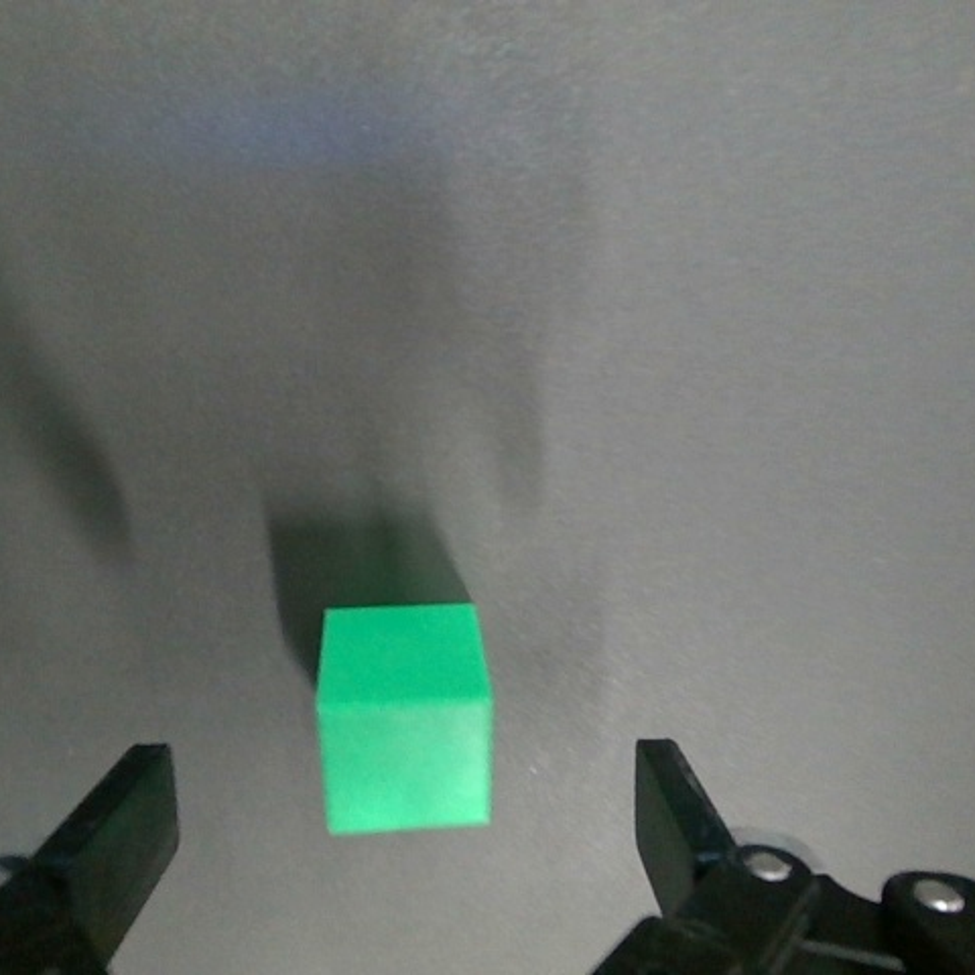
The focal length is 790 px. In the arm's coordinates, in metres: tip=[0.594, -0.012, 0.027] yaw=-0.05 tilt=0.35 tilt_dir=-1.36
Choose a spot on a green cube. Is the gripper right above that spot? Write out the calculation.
Green cube: at (405, 716)
Going straight down, the gripper lands at: (407, 793)
Offset right in the picture ≈ 0.000 m
Offset up in the picture ≈ 0.023 m
Picture right, in the arm's axes = (cos(yaw), sin(yaw)) = (cos(-0.05), sin(-0.05)) = (0.999, -0.050)
Picture up, in the arm's axes = (-sin(yaw), cos(yaw)) = (0.050, 0.999)
Move = offset right × picture right + offset up × picture up = 0.000 × (0.999, -0.050) + 0.023 × (0.050, 0.999) = (0.001, 0.023) m
New position = tip + move = (0.594, -0.012) + (0.001, 0.023) = (0.595, 0.011) m
Distance to move = √(0.001² + 0.023²) = 0.023 m
Lined up (within 0.02 m)? 0.023 ≥ 0.02, so no
